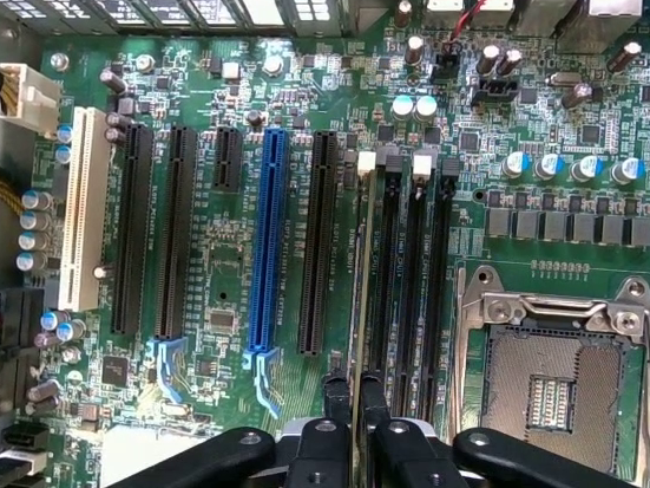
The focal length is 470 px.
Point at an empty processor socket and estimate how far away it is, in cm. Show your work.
Pixel: (557, 373)
Edge pixels: (484, 388), (617, 404)
Size in the image = √((617 − 484)² + (404 − 388)²) = 134 px
True size ≈ 5.0 cm
Depth = focal length × true size / size in the image = 470 × 5.0 / 134 = 17.5 cm
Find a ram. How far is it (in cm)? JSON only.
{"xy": [359, 267], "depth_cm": 18.9}
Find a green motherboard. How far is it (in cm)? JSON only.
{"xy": [222, 267], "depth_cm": 20.0}
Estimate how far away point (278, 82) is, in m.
0.198
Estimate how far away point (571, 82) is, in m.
0.180
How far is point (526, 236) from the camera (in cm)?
17.8
